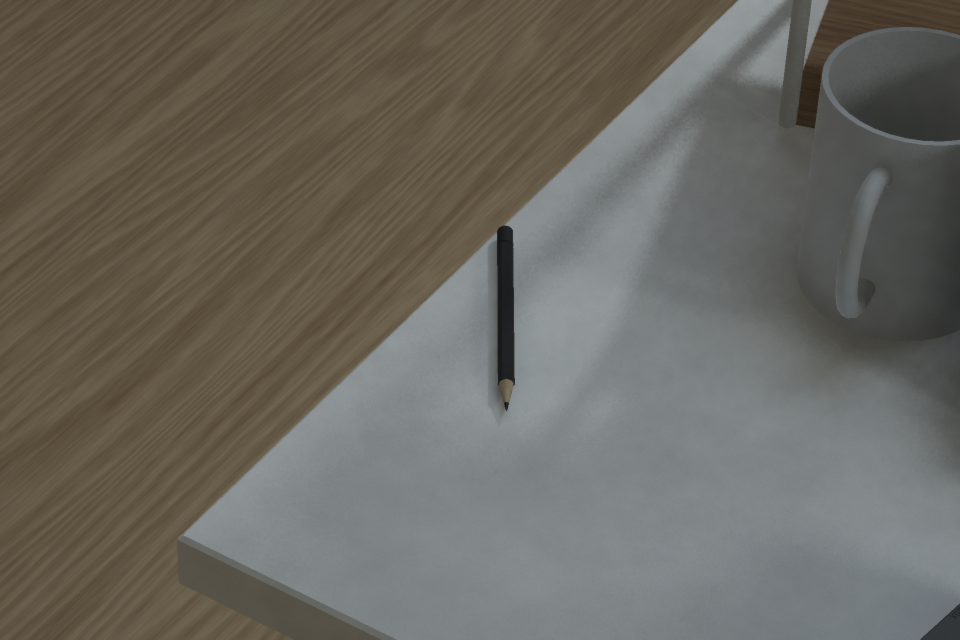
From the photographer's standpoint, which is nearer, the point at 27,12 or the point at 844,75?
the point at 844,75

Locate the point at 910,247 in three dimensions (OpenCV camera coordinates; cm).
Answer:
(19.5, -3.3, 138.9)

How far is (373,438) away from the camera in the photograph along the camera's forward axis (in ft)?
4.46

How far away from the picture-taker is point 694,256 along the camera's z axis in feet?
4.82

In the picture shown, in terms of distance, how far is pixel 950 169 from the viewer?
136.2 centimetres

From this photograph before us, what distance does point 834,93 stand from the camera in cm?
141.9

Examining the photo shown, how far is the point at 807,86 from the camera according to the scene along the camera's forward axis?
1.56 metres

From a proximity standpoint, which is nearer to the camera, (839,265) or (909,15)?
(839,265)

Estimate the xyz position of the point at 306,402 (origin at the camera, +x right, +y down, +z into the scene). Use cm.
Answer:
(-14.4, 6.8, 254.5)

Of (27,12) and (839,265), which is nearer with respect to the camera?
(839,265)

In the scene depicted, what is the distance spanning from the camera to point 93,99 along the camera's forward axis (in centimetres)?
286.0

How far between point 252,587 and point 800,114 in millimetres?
419

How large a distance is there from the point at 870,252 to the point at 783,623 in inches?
7.94

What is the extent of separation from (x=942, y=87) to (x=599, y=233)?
0.18 meters

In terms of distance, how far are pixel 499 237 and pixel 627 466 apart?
0.16m

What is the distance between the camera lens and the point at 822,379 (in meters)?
1.40

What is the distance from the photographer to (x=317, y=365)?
8.470ft
